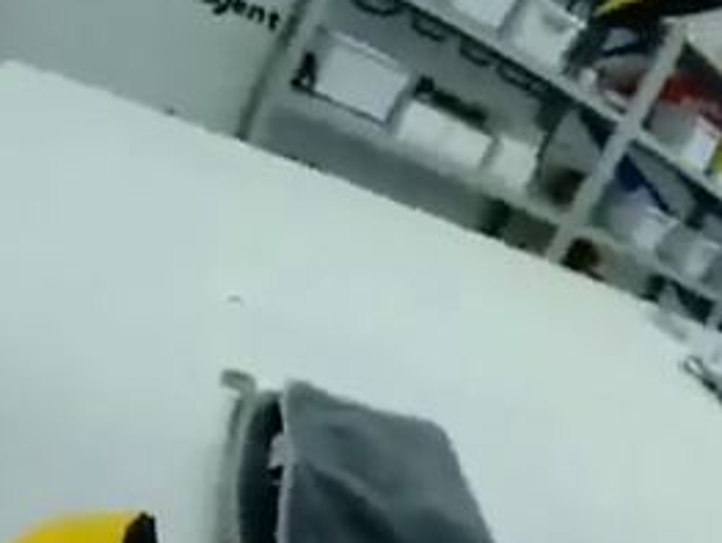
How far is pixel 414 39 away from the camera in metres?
2.689

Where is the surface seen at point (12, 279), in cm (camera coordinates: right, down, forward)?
(-29.0, 0.7, 42.0)

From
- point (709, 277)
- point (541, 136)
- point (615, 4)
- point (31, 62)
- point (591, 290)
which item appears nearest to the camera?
point (615, 4)

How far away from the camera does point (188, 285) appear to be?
0.552 m

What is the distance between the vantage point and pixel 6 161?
579mm

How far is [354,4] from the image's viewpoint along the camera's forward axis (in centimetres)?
253.8

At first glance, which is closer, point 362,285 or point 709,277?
point 362,285

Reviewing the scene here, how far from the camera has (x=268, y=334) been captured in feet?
1.768

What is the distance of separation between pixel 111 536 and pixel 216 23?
2.726 meters

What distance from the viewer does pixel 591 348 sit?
918 mm

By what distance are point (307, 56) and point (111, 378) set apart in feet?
7.396

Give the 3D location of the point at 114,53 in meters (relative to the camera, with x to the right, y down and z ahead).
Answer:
(-1.171, -0.972, 2.390)

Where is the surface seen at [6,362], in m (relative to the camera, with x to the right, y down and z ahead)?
(-0.246, 0.061, 0.344)

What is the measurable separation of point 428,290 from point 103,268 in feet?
1.536

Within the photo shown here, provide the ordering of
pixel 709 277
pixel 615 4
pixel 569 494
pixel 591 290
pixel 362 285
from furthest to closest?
pixel 709 277 → pixel 591 290 → pixel 362 285 → pixel 569 494 → pixel 615 4

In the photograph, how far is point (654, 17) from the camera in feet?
1.080

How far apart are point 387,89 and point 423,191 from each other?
0.736m

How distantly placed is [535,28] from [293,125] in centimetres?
119.3

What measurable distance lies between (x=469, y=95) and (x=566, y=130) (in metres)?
0.632

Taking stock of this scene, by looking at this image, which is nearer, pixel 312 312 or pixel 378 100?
pixel 312 312

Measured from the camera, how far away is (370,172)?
2.918 meters

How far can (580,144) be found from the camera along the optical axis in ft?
10.289

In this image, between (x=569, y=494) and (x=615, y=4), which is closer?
(x=615, y=4)
